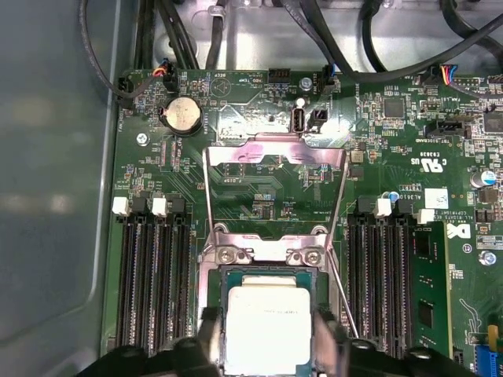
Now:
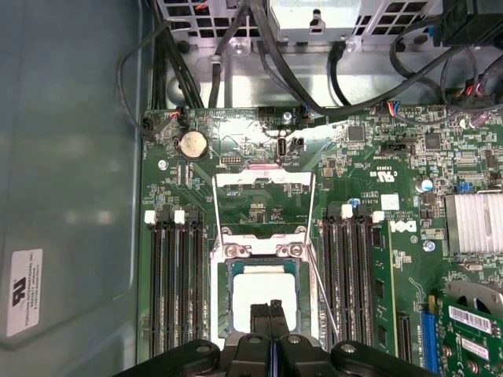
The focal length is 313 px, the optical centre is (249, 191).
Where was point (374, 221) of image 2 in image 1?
[420, 222]
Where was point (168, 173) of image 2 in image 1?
[149, 150]
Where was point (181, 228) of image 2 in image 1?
[162, 223]
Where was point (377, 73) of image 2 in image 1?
[421, 36]
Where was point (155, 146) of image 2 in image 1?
[134, 115]
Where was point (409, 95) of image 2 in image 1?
[461, 63]
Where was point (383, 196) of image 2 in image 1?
[427, 191]
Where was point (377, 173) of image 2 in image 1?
[421, 161]
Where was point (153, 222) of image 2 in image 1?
[124, 213]
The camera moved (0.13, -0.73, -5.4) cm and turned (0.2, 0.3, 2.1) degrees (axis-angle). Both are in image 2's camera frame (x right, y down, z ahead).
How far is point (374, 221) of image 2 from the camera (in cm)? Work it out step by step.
Same point in image 1: (420, 222)
Lens distortion: small
Without the rotation = (420, 222) rotated by (-0.2, -0.3, -2.1) degrees = (419, 217)
Parallax in x = 419 − 374 = 45 px
Pixels from centre = 419 − 249 = 170 px
Depth = (focal length × move right − pixels from centre × move ahead) / parallax = (313 × 0.13 − 170 × (-5.4)) / 45 = (40.69 − (-918)) / 45 = 958.69 / 45 = 21.3 cm
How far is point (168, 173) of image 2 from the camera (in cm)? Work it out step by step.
Same point in image 1: (149, 150)
Lens distortion: small
Without the rotation = (149, 150) rotated by (-0.2, -0.3, -2.1) degrees = (146, 155)
Parallax in x = 146 − 168 = -22 px
Pixels from centre = 146 − 249 = -103 px
Depth = (focal length × move right − pixels from centre × move ahead) / parallax = (313 × 0.13 − (-103) × (-5.4)) / (-22) = (40.69 − 556.2) / (-22) = -515.51 / (-22) = 23.4 cm
